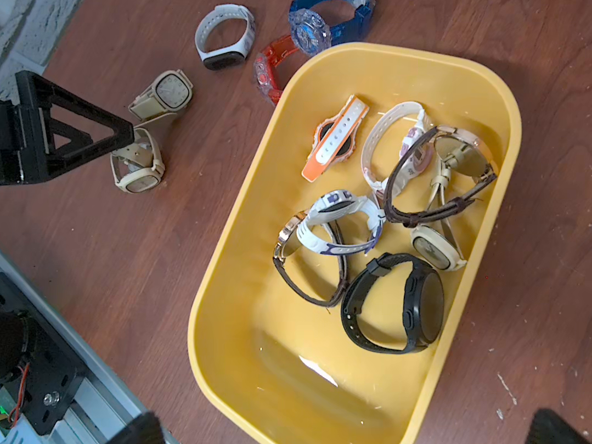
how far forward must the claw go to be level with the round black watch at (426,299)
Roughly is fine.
13 cm
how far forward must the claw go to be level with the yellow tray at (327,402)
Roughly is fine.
12 cm
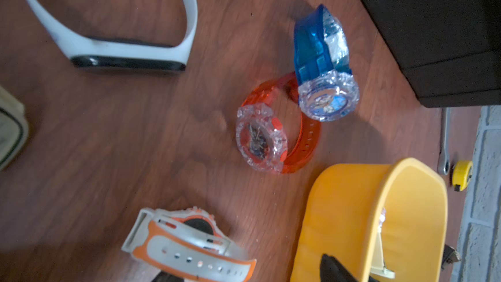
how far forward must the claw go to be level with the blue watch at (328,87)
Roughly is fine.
5 cm
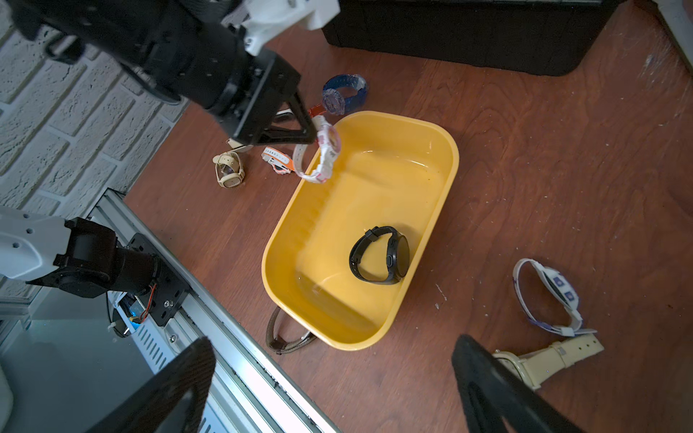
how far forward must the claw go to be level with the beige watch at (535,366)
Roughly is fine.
7 cm
